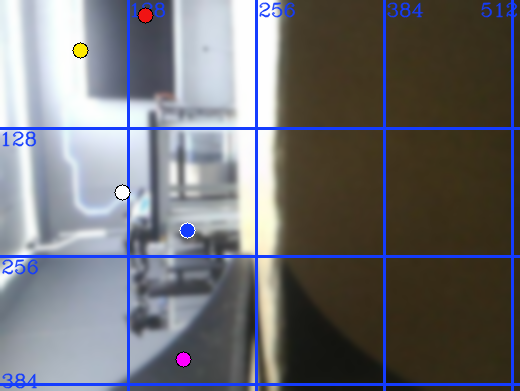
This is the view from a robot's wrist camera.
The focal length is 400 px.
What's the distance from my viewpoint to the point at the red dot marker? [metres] 5.36
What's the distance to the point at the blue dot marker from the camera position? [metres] 3.50
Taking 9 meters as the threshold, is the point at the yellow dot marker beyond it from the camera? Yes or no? no
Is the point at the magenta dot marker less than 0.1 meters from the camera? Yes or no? yes
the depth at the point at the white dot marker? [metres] 5.30
